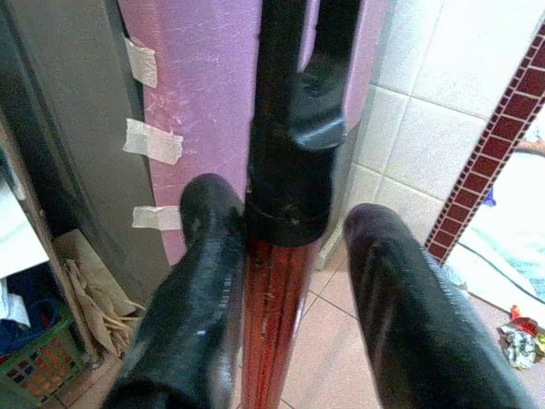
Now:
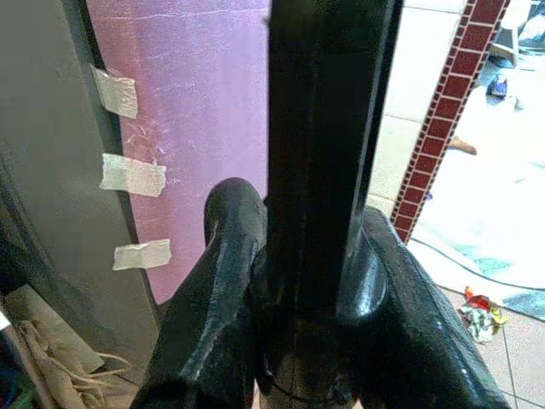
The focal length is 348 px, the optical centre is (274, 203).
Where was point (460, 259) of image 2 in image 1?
[513, 276]
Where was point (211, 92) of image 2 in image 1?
[238, 68]
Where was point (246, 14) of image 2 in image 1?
out of view
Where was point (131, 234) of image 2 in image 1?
[150, 197]
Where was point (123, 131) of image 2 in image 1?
[145, 99]
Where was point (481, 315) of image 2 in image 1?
[523, 339]
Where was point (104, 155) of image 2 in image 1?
[128, 120]
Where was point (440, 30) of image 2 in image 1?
[526, 15]
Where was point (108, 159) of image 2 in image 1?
[132, 124]
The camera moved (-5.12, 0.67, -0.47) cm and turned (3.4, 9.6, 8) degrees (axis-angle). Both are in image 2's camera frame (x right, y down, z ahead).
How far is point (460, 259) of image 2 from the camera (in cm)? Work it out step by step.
Same point in image 1: (513, 276)
Lens distortion: small
With the camera's turn undone = (513, 276) rotated by (-3.4, -9.6, -8) degrees = (446, 262)
Disparity in x = 446 - 460 = -14 px
Pixels from centre = 446 - 274 = 172 px
Depth = (focal length * move right - pixels from centre * move ahead) / disparity = (348 * (-5.12) - 172 * (-0.47)) / (-14) = (-1781.76 - (-80.84)) / (-14) = -1700.92 / (-14) = 121.5 cm
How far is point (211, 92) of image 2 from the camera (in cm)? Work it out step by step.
Same point in image 1: (238, 68)
Lens distortion: small
With the camera's turn undone = (238, 68) rotated by (-3.4, -9.6, -8) degrees = (161, 97)
Disparity in x = 161 - 211 = -50 px
Pixels from centre = 161 - 274 = -113 px
Depth = (focal length * move right - pixels from centre * move ahead) / disparity = (348 * (-5.12) - (-113) * (-0.47)) / (-50) = (-1781.76 - 53.11) / (-50) = -1834.87 / (-50) = 36.7 cm
